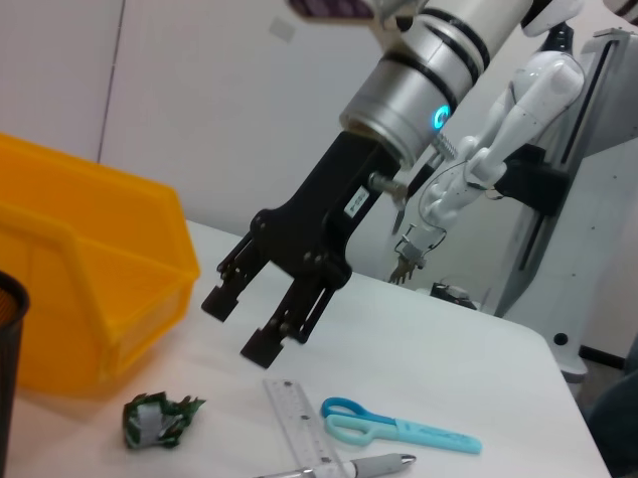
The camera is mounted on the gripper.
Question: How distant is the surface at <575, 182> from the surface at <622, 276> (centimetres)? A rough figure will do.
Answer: 108 cm

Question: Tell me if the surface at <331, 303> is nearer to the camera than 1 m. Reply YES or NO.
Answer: YES

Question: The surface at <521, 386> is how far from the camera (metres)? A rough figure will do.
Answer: 0.59 m

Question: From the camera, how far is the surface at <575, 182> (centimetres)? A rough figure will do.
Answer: 185 cm

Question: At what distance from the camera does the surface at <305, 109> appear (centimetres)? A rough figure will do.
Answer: 77 cm

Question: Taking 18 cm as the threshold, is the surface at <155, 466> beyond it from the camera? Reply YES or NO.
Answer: YES

